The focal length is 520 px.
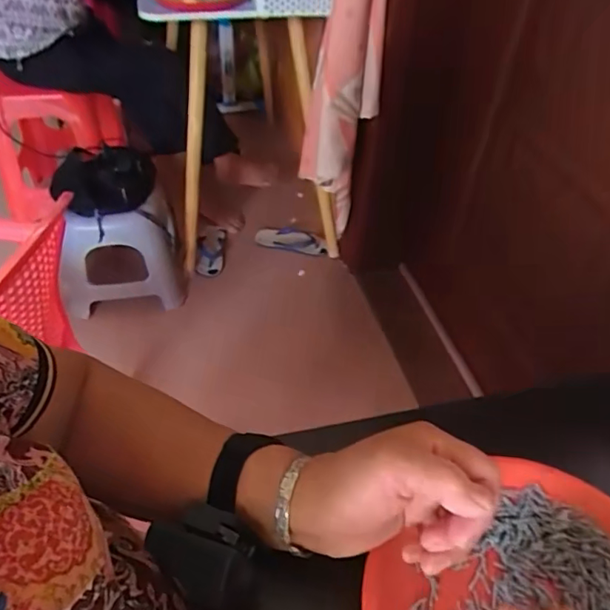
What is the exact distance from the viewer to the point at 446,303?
1559 mm

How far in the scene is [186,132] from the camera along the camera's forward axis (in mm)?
1422

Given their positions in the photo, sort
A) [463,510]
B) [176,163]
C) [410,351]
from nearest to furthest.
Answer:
[463,510] → [176,163] → [410,351]

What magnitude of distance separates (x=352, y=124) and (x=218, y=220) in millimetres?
693

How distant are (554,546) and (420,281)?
127.7cm

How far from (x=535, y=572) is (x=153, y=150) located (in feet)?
4.706

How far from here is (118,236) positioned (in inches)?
49.95

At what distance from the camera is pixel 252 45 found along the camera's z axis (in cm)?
206.8

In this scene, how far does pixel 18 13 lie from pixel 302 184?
3.118 ft

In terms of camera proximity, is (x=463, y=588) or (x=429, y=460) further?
(x=463, y=588)

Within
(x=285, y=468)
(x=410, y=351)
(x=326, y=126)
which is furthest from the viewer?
(x=410, y=351)

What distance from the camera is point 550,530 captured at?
1.151ft

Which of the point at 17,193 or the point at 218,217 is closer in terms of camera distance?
the point at 17,193

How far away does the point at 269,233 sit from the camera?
1.719 meters

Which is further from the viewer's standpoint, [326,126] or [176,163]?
[176,163]

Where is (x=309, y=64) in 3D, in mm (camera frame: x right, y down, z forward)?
(12, -582, 1272)

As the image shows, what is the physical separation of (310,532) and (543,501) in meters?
0.173

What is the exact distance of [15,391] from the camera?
30.7cm

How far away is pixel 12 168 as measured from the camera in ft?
4.895

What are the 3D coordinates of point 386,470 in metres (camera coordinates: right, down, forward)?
(0.041, 0.084, 0.266)

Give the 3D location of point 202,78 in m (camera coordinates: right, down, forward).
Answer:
(-0.264, -0.583, 1.352)

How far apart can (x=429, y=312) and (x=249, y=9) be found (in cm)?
93.0

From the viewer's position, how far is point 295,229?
1750mm
